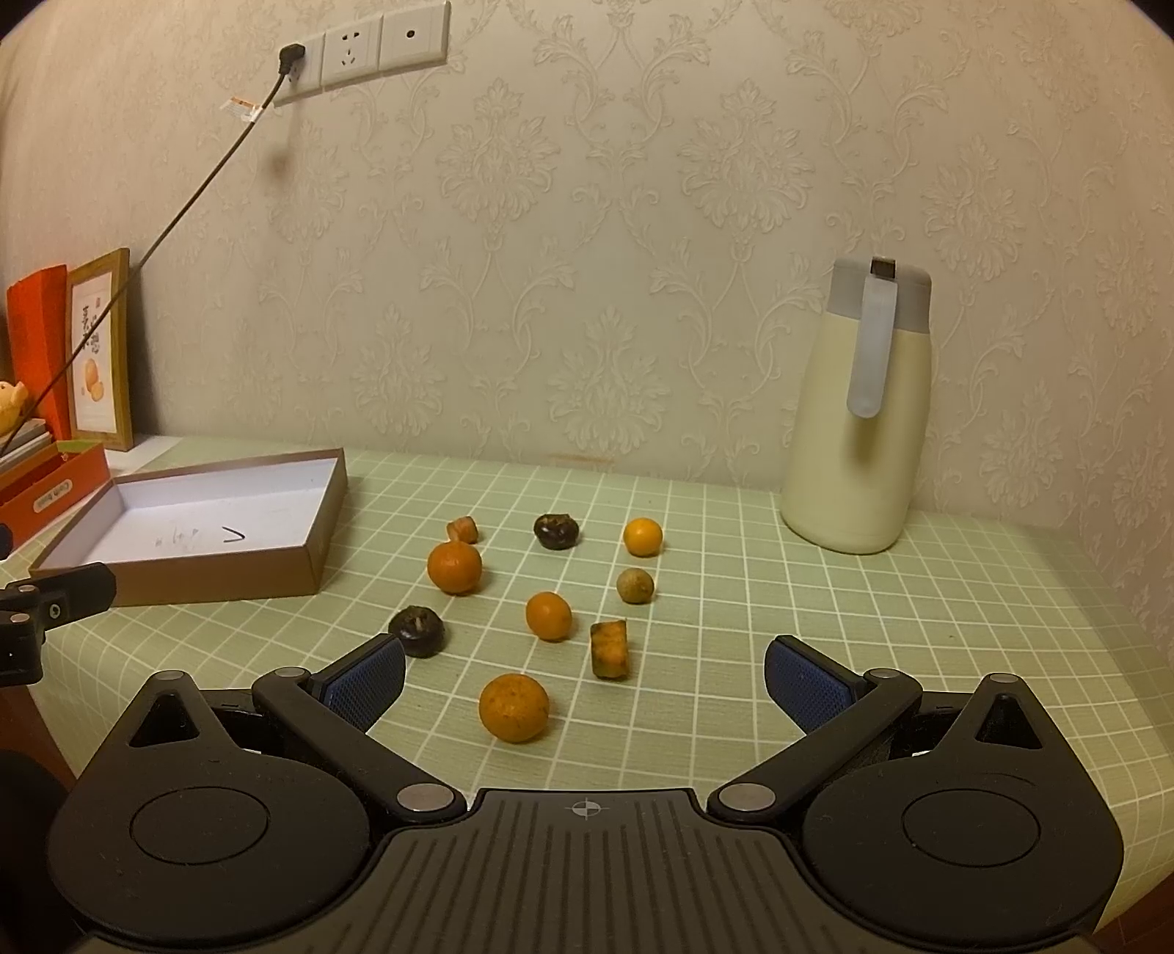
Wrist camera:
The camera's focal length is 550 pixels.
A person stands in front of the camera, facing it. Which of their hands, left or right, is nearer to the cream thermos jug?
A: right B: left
B
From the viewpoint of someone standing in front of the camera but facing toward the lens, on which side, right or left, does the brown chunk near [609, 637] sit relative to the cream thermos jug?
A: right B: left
A
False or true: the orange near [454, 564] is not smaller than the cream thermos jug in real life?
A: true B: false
B
